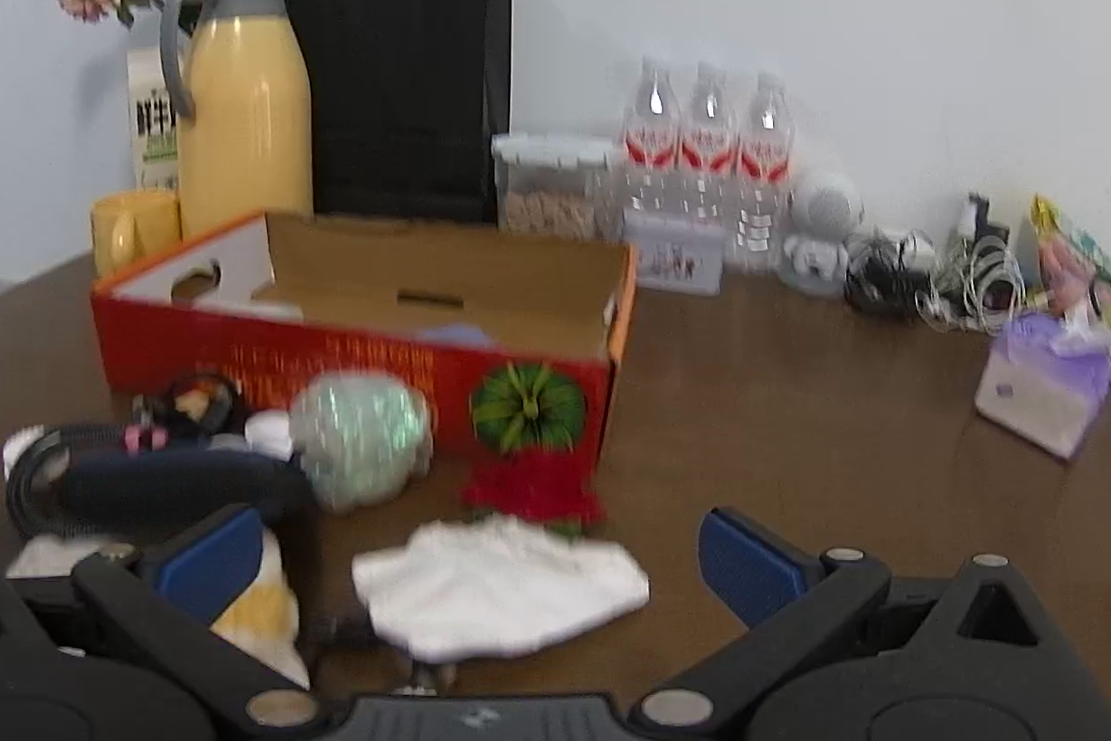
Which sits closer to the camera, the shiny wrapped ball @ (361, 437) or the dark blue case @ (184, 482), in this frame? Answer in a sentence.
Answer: Between the shiny wrapped ball @ (361, 437) and the dark blue case @ (184, 482), the one closer to the camera is the dark blue case.
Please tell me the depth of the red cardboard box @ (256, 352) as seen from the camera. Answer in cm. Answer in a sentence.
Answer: From the viewpoint of this photo, the red cardboard box @ (256, 352) is 36.1 centimeters away.
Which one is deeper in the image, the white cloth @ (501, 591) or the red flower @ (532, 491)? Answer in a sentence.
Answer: Of the red flower @ (532, 491) and the white cloth @ (501, 591), the one sitting further away is the red flower.
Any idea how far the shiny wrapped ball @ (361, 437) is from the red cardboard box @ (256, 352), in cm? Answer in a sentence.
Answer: From the shiny wrapped ball @ (361, 437) to the red cardboard box @ (256, 352) it is 10.2 centimeters.
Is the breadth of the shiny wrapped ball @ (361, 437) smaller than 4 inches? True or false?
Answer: True
